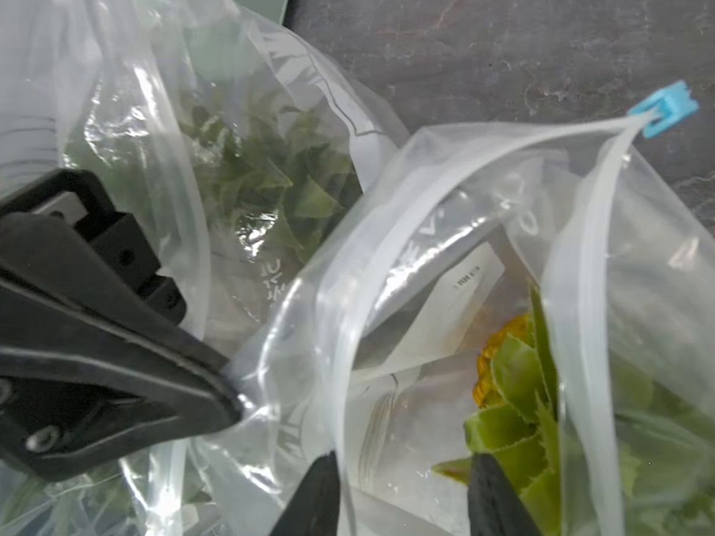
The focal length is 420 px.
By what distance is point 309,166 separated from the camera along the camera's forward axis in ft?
0.719

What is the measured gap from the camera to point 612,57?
0.317 m

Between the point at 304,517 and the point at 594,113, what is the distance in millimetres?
355

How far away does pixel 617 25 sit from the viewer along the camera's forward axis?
1.049ft

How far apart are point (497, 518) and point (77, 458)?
12.1 cm

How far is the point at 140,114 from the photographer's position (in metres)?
0.178

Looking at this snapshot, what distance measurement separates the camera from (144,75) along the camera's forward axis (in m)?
0.174

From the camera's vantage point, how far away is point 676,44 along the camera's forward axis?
293 mm

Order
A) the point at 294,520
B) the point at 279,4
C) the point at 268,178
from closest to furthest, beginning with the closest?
the point at 294,520, the point at 268,178, the point at 279,4

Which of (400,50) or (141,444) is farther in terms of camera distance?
(400,50)

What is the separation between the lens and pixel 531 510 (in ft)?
0.438

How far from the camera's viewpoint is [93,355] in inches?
4.31

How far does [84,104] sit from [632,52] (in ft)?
1.241

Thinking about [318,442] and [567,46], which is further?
[567,46]

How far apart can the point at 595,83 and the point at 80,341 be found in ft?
1.235

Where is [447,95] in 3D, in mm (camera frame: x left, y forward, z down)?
(-90, 395, -160)

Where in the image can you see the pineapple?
(519, 414)

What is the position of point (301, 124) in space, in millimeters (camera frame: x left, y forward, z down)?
(29, 218, -71)
